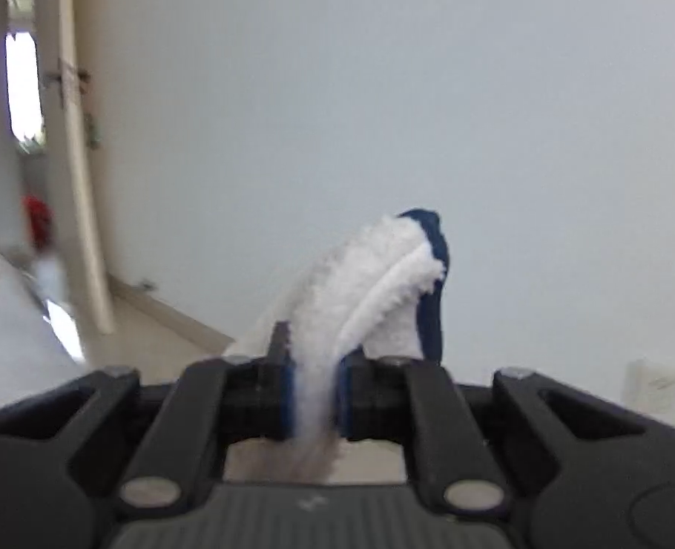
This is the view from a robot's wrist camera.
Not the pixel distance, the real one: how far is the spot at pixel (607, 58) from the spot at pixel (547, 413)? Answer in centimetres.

66.9 cm

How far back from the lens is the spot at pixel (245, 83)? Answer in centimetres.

111.3 cm

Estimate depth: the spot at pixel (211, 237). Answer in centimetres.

135.3 cm

